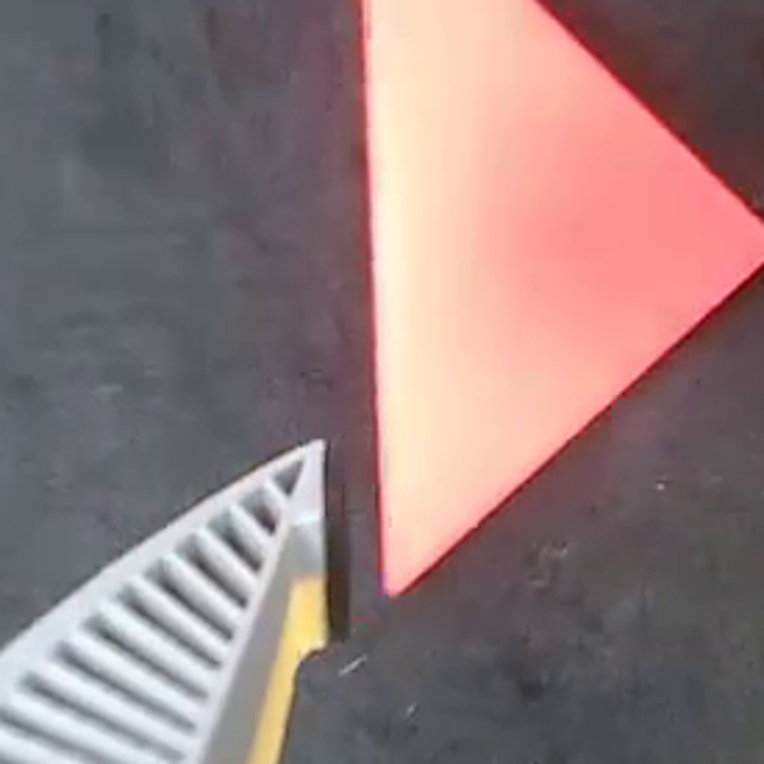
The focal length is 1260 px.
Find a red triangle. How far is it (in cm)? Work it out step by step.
Position in the image: (518, 223)
Opposite edges: (371, 217), (740, 202)
Size in the image = √((740 − 371)² + (217 − 202)²) = 369 px
Physical size ≈ 4.6 cm
Depth = focal length × physical size ÷ size in the image = 1260 × 4.6 ÷ 369 = 15.7 cm
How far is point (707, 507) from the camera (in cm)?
16.8
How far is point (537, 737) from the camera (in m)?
0.179
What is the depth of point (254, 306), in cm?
16.7
